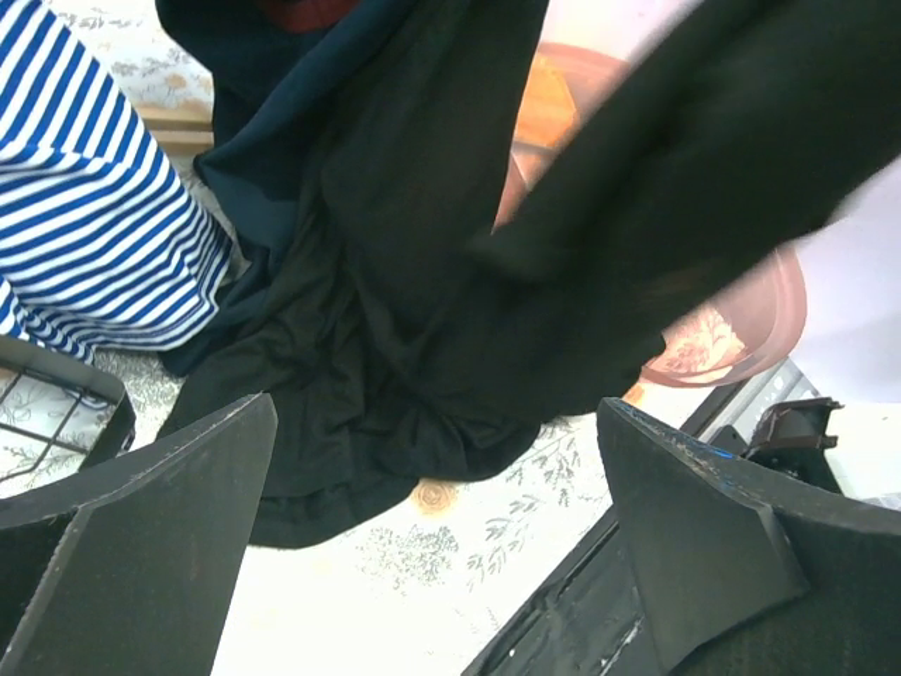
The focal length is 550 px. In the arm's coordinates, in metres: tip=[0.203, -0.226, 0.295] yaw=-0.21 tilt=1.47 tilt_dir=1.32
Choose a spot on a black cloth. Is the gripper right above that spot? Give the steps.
Black cloth: at (410, 324)
Where the gripper would land: (256, 578)
Error right in the image ≈ 0.064 m
Error up in the image ≈ 0.165 m
Image right, in the arm's axes = (cos(yaw), sin(yaw)) = (cos(-0.21), sin(-0.21)) = (0.978, -0.208)
Image up, in the arm's axes = (-sin(yaw), cos(yaw)) = (0.208, 0.978)
Move = error right * image right + error up * image up = 0.064 * (0.978, -0.208) + 0.165 * (0.208, 0.978) = (0.097, 0.148) m
Goal = tip + move = (0.203, -0.226) + (0.097, 0.148) = (0.300, -0.078) m
Length of the move = sqrt(0.097^2 + 0.148^2) = 0.177 m
Lined up (within 0.02 m)? 0.177 >= 0.02, so no
